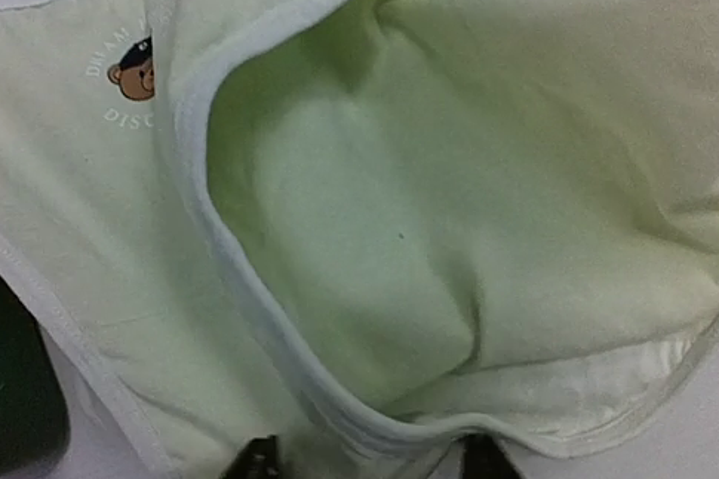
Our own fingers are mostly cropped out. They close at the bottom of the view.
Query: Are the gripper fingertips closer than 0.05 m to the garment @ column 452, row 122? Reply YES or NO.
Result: NO
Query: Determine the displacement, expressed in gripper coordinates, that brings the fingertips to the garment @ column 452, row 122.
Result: 0.018 m to the right, 0.056 m up and 0.047 m forward
